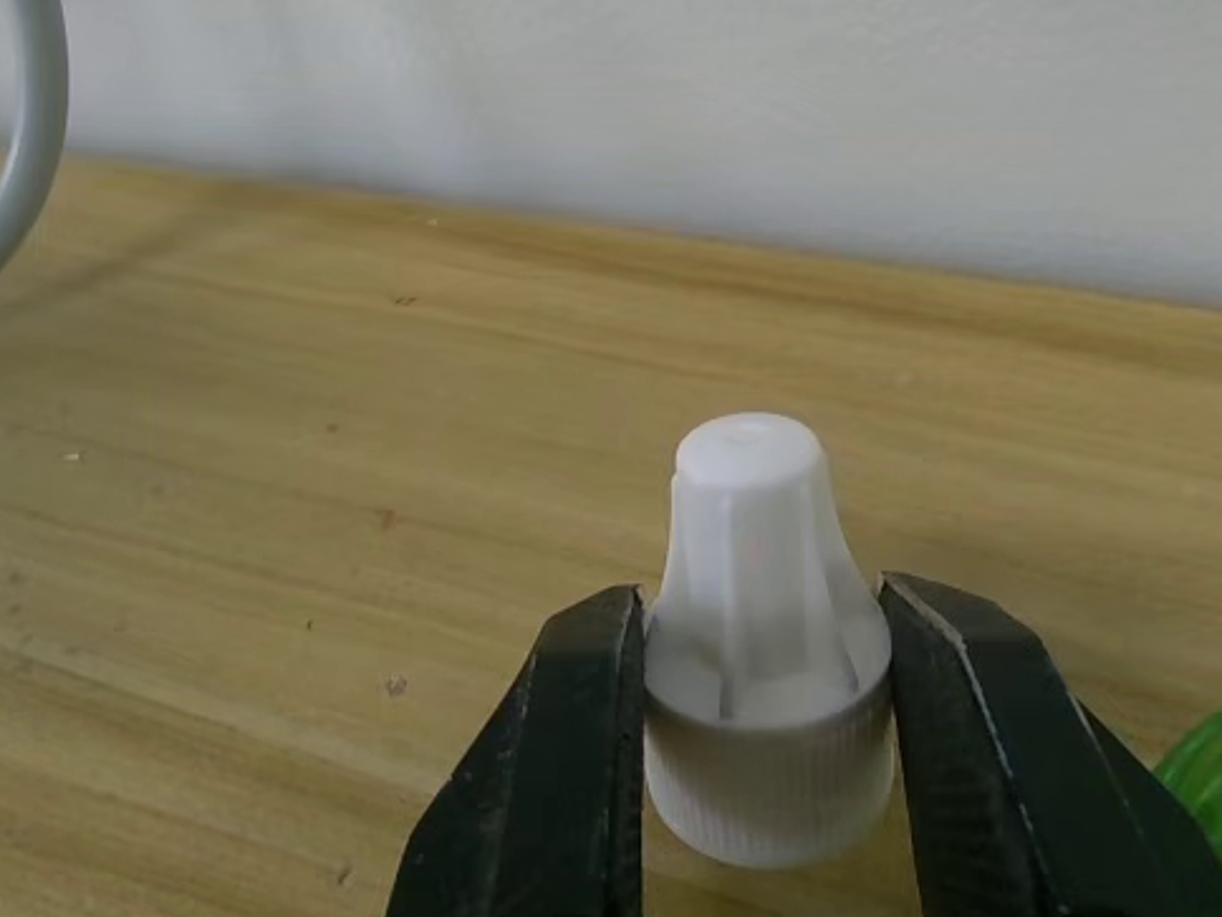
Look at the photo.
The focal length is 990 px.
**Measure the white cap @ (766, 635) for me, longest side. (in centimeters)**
4.3 centimeters

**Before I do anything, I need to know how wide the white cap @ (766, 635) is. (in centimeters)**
2.3 centimeters

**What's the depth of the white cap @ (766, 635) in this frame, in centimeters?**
8.8 centimeters

